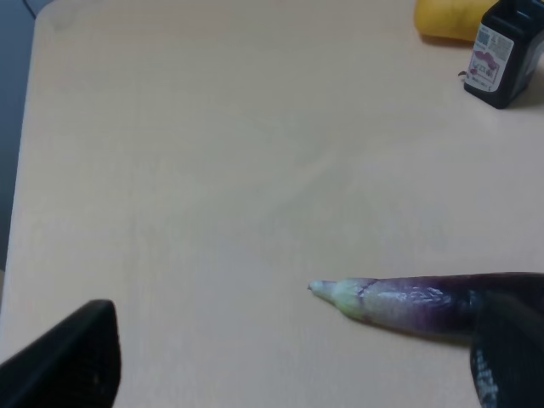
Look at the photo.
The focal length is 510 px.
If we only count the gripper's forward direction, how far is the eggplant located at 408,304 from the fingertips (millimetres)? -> The remaining forward travel before the fingers are even with the eggplant located at 408,304 is 148 mm.
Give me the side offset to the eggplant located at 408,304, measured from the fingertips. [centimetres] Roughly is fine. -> I need to move sideways to line up with the eggplant located at 408,304, and the move is 7 cm right.
